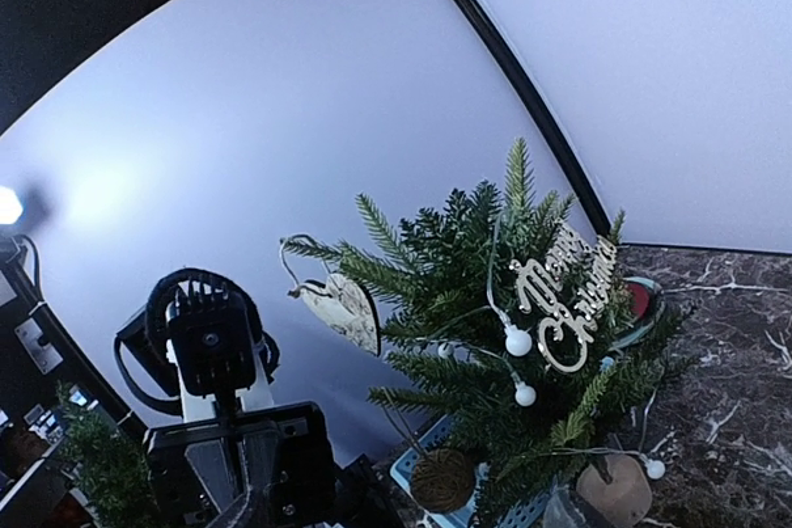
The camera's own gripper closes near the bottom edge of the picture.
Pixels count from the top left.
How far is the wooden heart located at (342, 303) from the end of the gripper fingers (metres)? 0.239 m
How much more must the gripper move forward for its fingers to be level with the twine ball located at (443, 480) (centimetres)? 16.6 cm
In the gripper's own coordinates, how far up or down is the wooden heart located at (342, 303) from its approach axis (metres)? down by 0.061 m
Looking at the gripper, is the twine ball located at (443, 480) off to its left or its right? right
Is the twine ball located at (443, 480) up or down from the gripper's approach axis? down
